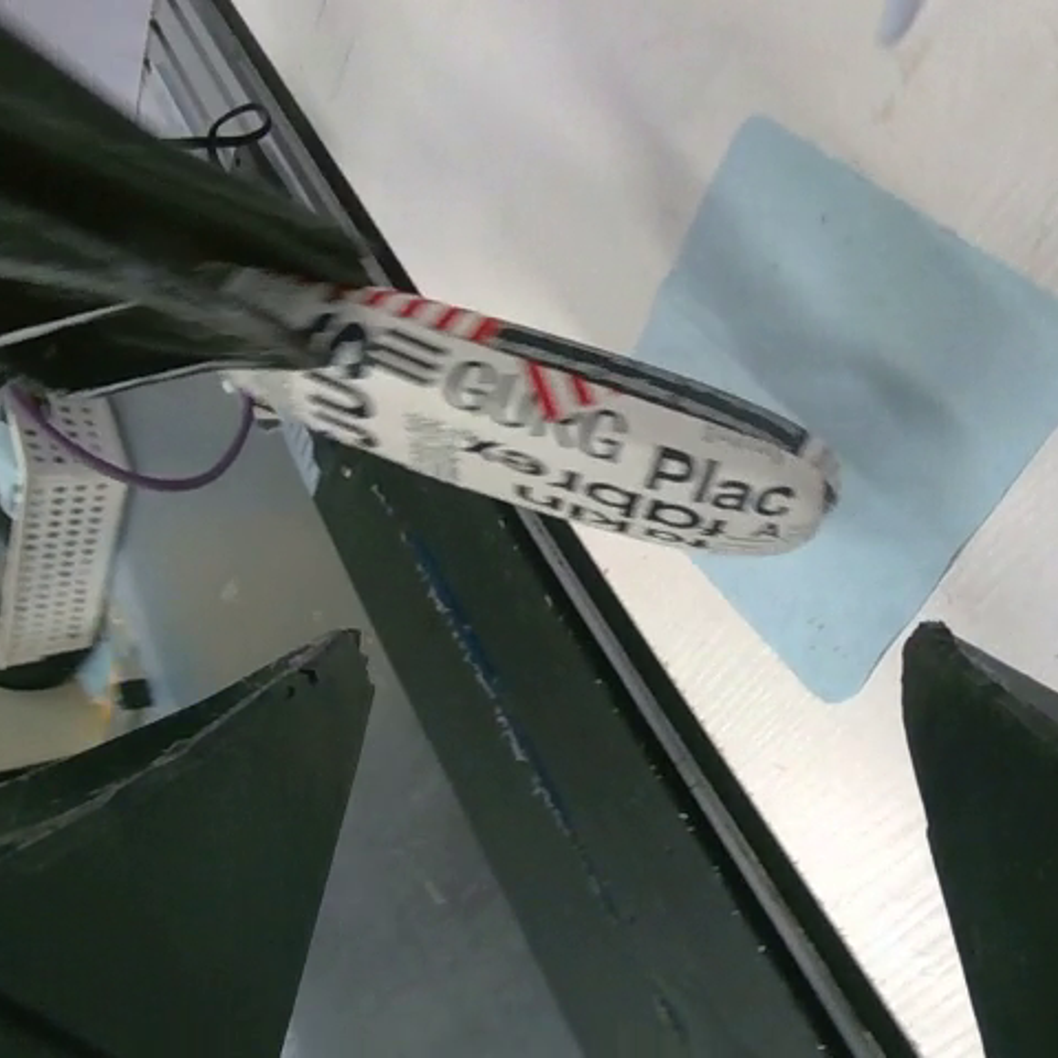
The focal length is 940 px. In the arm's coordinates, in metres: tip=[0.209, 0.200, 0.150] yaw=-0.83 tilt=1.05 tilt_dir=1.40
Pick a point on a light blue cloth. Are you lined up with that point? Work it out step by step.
Light blue cloth: pixel (836, 309)
Where the gripper would land if lowered vertically: (1019, 555)
Offset right in the picture ≈ -0.058 m
Offset up in the picture ≈ 0.067 m
Picture right, in the arm's axes = (cos(yaw), sin(yaw)) = (cos(-0.83), sin(-0.83)) = (0.675, -0.738)
Picture up, in the arm's axes = (-sin(yaw), cos(yaw)) = (0.738, 0.675)
Move = offset right × picture right + offset up × picture up = -0.058 × (0.675, -0.738) + 0.067 × (0.738, 0.675) = (0.010, 0.088) m
New position = tip + move = (0.209, 0.200) + (0.010, 0.088) = (0.219, 0.288) m
Length of the move = √(0.010² + 0.088²) = 0.089 m
Lined up (within 0.02 m)? 0.089 ≥ 0.02, so no
